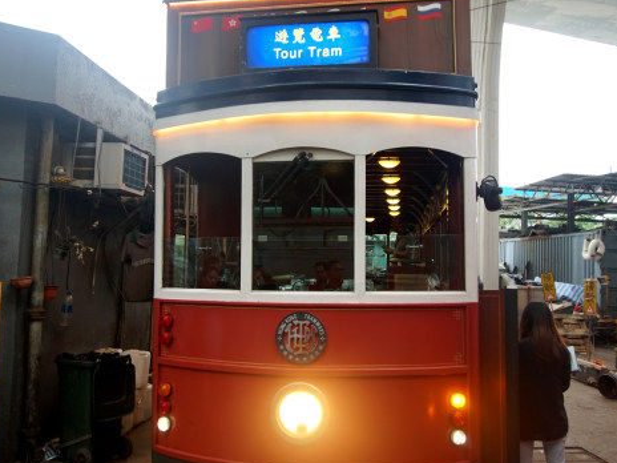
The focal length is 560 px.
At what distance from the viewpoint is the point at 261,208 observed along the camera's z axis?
3.56m

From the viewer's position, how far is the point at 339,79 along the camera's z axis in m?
3.49

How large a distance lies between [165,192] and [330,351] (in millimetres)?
1611

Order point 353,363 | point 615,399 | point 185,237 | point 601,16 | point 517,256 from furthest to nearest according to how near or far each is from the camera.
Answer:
point 517,256, point 601,16, point 615,399, point 185,237, point 353,363

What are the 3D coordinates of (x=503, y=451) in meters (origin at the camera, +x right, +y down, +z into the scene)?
(1.20, 1.36, 3.47)

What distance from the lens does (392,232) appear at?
13.3 feet

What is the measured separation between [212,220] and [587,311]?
11.3 m

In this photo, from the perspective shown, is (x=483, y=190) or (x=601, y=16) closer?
(x=483, y=190)

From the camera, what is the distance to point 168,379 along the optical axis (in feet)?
12.1

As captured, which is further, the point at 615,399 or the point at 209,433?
the point at 615,399

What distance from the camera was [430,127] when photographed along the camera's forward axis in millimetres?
3557

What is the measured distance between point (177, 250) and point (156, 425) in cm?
115

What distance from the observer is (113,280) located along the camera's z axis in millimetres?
7870

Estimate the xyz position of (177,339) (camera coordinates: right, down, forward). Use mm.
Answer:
(-857, 708, 3675)

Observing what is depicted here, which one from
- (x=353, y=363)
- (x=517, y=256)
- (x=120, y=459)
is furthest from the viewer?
(x=517, y=256)

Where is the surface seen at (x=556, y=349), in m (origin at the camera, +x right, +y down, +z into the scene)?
(1.74, 0.82, 3.94)

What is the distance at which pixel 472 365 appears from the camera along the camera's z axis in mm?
3411

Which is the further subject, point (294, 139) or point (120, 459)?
point (120, 459)

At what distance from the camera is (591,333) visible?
42.3ft

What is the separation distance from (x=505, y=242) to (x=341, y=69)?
75.2ft

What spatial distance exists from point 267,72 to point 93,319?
5120 millimetres

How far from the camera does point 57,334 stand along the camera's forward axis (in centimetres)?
656

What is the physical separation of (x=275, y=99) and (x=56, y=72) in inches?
138
